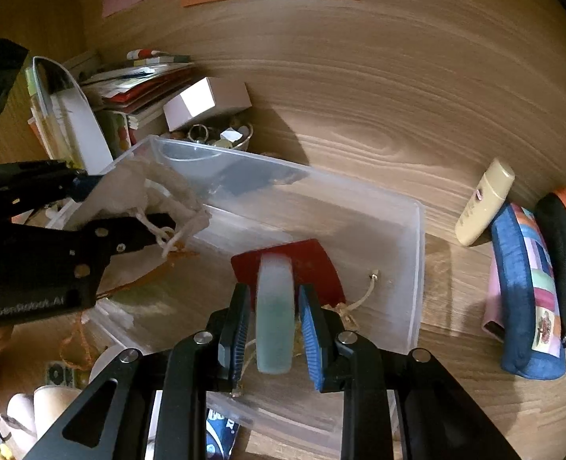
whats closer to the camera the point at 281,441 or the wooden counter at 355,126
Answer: the point at 281,441
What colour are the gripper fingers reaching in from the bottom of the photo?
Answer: Black
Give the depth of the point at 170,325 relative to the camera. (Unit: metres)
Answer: 0.166 metres
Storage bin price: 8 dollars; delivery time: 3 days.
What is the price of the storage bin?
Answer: The storage bin costs 8 dollars.
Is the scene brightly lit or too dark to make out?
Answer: The scene is brightly lit and easy to make out.
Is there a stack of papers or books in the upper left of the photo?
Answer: Yes, papers and books are piled up in the upper left.
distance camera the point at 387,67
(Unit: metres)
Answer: 0.182 metres
